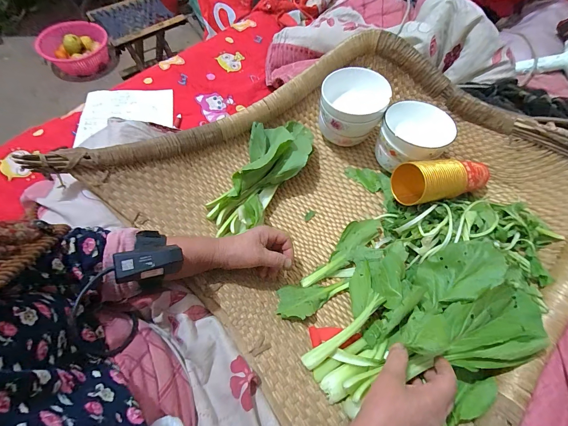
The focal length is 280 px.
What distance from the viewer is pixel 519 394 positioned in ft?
1.121

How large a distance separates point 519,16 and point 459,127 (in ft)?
2.284

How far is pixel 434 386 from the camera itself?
0.944ft

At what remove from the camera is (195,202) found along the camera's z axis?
1.568ft

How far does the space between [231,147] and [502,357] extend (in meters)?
0.525

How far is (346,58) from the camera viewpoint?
595 mm

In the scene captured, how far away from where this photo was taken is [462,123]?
569 mm

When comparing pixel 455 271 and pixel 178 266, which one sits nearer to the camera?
pixel 178 266

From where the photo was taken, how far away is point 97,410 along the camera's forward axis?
226 mm

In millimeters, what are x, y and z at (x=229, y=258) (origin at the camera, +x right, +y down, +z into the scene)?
(-74, 62, 379)

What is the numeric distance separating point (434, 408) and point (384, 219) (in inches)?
12.25

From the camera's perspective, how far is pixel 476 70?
65.5 centimetres

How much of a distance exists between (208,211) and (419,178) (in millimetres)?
368

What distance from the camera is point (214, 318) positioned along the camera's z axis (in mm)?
389

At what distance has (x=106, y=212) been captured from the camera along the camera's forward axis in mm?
410

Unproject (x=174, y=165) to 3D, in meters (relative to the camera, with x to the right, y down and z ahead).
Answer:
(-0.190, -0.082, 0.484)

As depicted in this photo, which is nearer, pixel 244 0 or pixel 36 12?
pixel 244 0

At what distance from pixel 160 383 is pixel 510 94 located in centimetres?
80.9

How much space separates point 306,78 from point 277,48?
0.219 meters

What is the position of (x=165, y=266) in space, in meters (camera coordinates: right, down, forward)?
(-0.135, 0.061, 0.319)

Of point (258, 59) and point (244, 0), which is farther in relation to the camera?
point (244, 0)

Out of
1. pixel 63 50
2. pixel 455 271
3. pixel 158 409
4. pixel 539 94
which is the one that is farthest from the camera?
pixel 63 50

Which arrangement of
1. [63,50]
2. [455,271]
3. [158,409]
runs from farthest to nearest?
1. [63,50]
2. [455,271]
3. [158,409]
